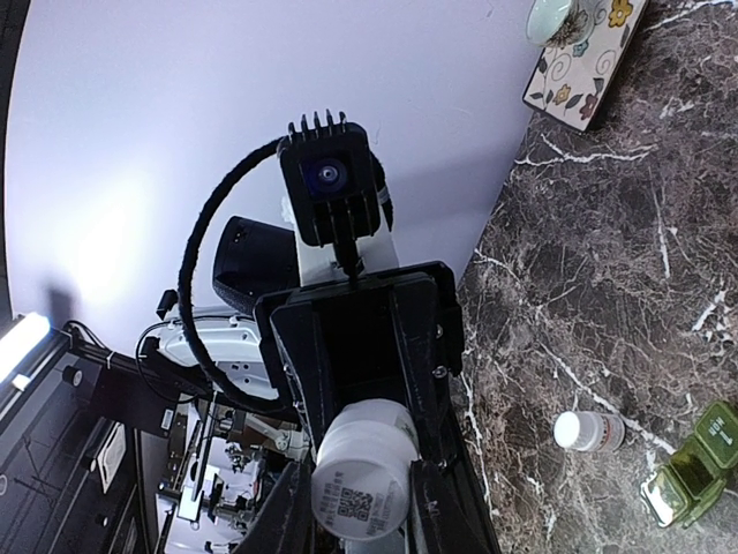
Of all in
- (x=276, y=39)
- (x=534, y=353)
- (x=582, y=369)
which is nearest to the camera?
(x=582, y=369)

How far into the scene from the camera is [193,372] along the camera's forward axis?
0.448 m

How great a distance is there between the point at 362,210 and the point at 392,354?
0.244 feet

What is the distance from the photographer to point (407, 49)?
552 millimetres

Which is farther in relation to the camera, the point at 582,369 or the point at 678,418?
the point at 582,369

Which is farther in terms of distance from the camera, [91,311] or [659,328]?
[91,311]

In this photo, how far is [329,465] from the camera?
86 millimetres

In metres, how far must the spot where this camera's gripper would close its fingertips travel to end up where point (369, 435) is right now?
0.012

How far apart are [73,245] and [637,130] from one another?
36.27 inches

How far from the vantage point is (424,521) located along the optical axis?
6.7 cm

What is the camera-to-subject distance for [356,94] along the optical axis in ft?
1.899

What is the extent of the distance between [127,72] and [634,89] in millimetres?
733

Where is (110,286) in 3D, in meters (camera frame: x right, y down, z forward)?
(-0.498, 0.018, 0.688)

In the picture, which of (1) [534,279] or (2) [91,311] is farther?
(2) [91,311]

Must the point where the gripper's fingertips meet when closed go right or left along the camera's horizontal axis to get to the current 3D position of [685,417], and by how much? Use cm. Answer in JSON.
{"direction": "right", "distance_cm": 23.9}

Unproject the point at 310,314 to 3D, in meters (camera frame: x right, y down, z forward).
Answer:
(-0.020, 0.015, 0.166)

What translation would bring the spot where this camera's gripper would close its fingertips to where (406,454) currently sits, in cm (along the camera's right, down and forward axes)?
(1.2, -0.7, 0.1)

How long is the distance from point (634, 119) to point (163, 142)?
0.677 meters

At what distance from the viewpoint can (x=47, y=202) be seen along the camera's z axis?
603 millimetres

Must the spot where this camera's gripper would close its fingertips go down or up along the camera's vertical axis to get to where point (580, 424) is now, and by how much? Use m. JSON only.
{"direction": "down", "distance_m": 0.057}

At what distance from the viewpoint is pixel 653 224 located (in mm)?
287

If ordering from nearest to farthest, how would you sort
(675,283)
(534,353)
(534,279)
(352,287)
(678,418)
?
(352,287), (678,418), (675,283), (534,353), (534,279)

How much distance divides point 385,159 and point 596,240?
0.368 m

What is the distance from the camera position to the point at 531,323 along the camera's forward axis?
0.438 meters

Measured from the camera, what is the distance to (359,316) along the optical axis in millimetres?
182

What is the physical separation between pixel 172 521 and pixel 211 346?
11.879 feet

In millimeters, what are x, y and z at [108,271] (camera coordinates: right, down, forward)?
(-492, -12, 675)
